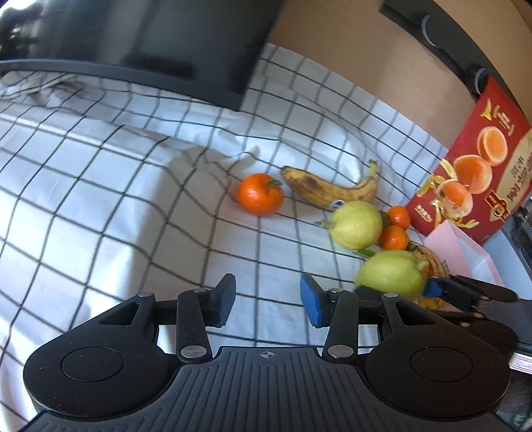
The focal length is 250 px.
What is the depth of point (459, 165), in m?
0.34
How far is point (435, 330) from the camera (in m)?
0.06
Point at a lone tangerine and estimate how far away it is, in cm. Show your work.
Position in the image: (260, 194)
Endpoints: (239, 184), (281, 205)
Apparent size = √((281 - 239)² + (205 - 184)²) = 47 px
True size ≈ 4.9 cm
Depth = focal length · true size / apparent size = 250 · 4.9 / 47 = 26.1 cm
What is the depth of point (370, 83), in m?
0.34
